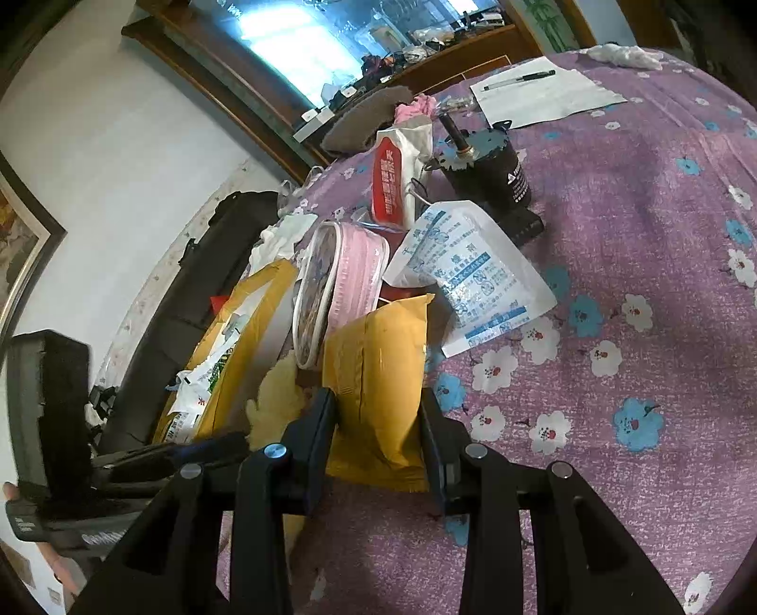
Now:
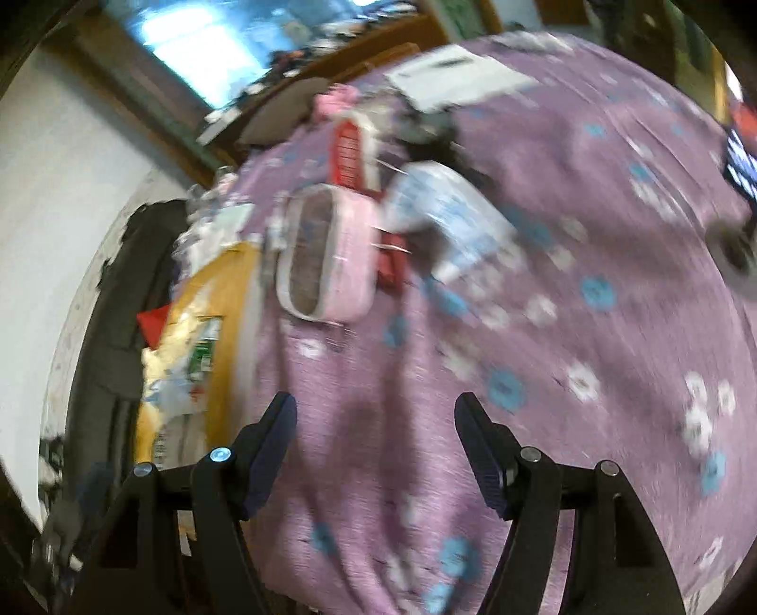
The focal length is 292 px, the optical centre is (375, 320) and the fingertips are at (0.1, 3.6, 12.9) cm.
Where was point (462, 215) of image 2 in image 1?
[479, 274]
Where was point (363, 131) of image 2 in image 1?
[403, 155]
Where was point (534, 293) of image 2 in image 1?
[551, 403]
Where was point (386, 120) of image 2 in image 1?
[433, 142]
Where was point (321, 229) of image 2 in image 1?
[325, 270]
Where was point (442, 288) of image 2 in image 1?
[443, 364]
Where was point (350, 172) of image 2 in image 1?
[391, 199]
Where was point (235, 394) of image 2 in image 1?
[237, 410]
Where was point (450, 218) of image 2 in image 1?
[460, 277]
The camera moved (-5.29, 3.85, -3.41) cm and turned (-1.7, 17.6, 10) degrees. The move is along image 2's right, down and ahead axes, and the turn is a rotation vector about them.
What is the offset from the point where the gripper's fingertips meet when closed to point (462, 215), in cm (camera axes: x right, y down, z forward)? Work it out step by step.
Same point in image 1: (479, 274)
Lens distortion: small
With the camera's turn undone = (479, 274) rotated by (1.7, -17.6, -10) degrees = (376, 259)
Disparity in x = 376 − 462 = -86 px
Pixels from centre = 376 − 375 = 1 px
Depth = (focal length × move right − pixels from centre × move ahead) ÷ disparity = (292 × (-5.29) − 1 × (-3.41)) ÷ (-86) = (-1544.68 − (-3.41)) ÷ (-86) = -1541.27 ÷ (-86) = 17.9 cm
Right of the camera ≈ 5.8 cm
Down from the camera ≈ -7.0 cm
From the fingertips = (right, down, depth) − fingertips = (5.8, -7.0, 17.9) − (0.1, 3.6, 12.9) = (5.7, -10.6, 5.0) cm
Is that point where the fingertips would close? no
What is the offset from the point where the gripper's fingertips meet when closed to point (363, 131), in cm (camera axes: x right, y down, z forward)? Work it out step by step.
Same point in image 1: (403, 155)
Lens distortion: large, but it mostly cancels out here
With the camera's turn undone = (403, 155) rotated by (1.7, -17.6, -10) degrees = (281, 143)
Disparity in x = 281 − 363 = -82 px
Pixels from centre = 281 − 375 = -94 px
Depth = (focal length × move right − pixels from centre × move ahead) ÷ disparity = (292 × (-5.29) − (-94) × (-3.41)) ÷ (-82) = (-1544.68 − 320.54) ÷ (-82) = -1865.22 ÷ (-82) = 22.7 cm
Right of the camera ≈ -1.1 cm
Down from the camera ≈ -17.4 cm
From the fingertips = (right, down, depth) − fingertips = (-1.1, -17.4, 22.7) − (0.1, 3.6, 12.9) = (-1.2, -21.0, 9.8) cm
Is that point where the fingertips would close? no
